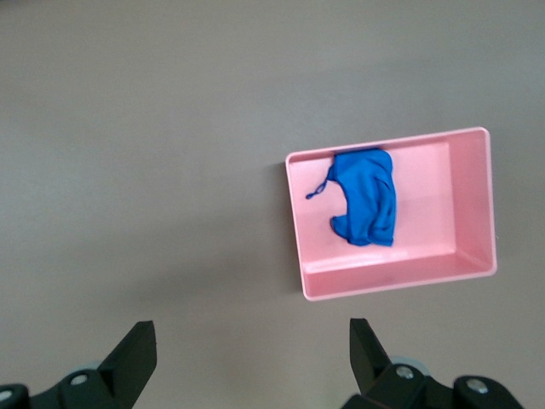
<question>What's the z-distance of point x=130, y=355 from the camera?
(A) 124 mm
(B) 310 mm
(C) 79 mm
(D) 196 mm</question>
<answer>(A)</answer>
<question>How far is the wad near x=366, y=195 from where the picture was taken?
(A) 296 mm
(B) 595 mm</question>
<answer>(B)</answer>
<question>What distance is the bin near x=478, y=204 from the camera at?
(A) 377 mm
(B) 568 mm</question>
<answer>(B)</answer>
<question>Not the pixel distance, the real one: how far is the wad near x=366, y=195 from the bin near x=478, y=204?
(A) 190 mm
(B) 362 mm</question>
<answer>(A)</answer>
<question>Please report the distance between the lens and point x=17, y=173.
(A) 413 mm
(B) 898 mm
(C) 609 mm</question>
<answer>(C)</answer>
<question>distance from camera to point x=428, y=285?
(A) 650 mm
(B) 1035 mm</question>
<answer>(A)</answer>
<question>Depth estimate for point x=221, y=36, please.
(A) 264 mm
(B) 578 mm
(C) 854 mm
(D) 391 mm</question>
<answer>(B)</answer>
